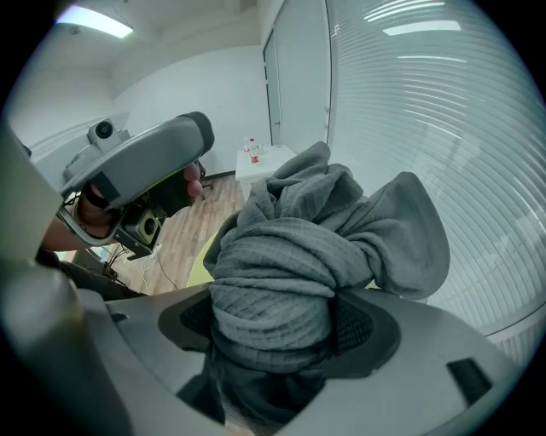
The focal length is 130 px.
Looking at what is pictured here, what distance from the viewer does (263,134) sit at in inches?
91.31

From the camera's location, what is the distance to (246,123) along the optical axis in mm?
2142

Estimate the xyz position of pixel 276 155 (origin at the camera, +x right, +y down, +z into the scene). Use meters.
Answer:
(0.034, -0.633, 1.222)

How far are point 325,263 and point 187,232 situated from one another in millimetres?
2014

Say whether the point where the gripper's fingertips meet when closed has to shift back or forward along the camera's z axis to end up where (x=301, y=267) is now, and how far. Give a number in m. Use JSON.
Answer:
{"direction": "back", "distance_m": 0.048}

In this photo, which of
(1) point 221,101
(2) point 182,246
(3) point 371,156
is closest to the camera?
(3) point 371,156

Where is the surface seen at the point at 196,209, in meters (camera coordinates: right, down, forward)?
(-1.294, -0.157, 1.994)

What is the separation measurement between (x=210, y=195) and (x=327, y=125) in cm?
219.5

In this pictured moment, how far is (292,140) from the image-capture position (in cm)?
126.5

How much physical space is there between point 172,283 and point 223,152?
8.162 ft

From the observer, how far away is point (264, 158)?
1167 mm

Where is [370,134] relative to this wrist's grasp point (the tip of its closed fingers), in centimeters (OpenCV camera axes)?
(41.1, -40.5, 30.0)

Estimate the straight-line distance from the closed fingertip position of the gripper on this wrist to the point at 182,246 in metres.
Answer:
1.824

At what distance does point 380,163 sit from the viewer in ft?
1.342

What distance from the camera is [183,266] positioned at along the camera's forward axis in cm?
126.7

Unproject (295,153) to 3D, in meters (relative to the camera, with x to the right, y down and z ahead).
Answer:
(0.229, -0.672, 1.250)

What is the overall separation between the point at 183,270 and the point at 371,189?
1.774m

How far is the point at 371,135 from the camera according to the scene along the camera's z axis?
0.407m

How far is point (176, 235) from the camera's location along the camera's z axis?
160.4 cm

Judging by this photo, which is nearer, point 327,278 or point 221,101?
point 327,278

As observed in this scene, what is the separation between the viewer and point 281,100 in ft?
4.048

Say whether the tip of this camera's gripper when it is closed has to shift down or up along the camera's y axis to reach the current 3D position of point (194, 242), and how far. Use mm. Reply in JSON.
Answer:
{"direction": "down", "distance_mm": 256}

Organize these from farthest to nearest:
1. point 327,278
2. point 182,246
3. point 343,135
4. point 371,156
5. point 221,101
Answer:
point 221,101, point 182,246, point 343,135, point 371,156, point 327,278

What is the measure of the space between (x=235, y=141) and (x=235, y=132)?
18.9 centimetres

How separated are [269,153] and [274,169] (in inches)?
17.47

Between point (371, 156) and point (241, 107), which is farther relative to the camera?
point (241, 107)

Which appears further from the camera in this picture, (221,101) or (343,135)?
(221,101)
